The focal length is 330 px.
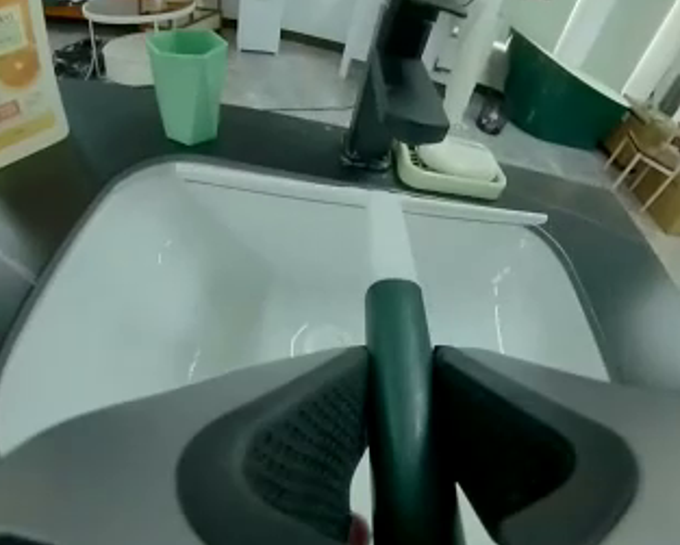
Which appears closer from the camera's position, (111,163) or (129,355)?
(129,355)

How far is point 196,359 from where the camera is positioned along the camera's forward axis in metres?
0.219

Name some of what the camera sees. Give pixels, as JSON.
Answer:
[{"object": "squeegee", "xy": [398, 431]}, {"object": "sink", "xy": [218, 268]}]

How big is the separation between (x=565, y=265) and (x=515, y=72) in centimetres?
253.0

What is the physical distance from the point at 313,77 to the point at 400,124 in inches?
91.01

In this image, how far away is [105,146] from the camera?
0.279 meters

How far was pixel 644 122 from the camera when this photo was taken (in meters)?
1.895

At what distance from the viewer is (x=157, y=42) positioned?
23.4 cm

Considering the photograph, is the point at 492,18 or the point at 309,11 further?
the point at 309,11

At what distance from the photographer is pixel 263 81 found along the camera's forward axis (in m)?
1.915

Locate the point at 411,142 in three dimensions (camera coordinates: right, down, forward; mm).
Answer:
(42, -78, 184)

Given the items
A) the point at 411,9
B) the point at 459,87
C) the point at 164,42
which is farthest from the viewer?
the point at 459,87

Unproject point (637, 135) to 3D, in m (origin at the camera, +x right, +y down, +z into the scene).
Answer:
(2.576, -1.061, 1.983)

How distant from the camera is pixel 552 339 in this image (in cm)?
26.5

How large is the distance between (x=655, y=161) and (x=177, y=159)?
2816mm

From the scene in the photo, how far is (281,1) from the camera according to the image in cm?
183.7

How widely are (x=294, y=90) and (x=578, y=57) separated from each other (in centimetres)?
266.2

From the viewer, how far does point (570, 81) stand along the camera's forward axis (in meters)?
1.763
